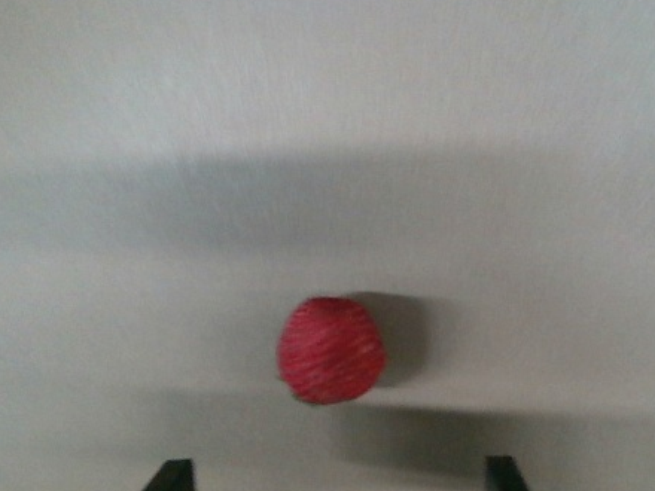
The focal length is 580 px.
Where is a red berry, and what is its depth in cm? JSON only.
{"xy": [331, 353], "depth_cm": 15.8}
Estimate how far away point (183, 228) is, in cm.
18.7
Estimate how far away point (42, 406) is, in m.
0.221
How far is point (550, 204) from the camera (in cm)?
15.8
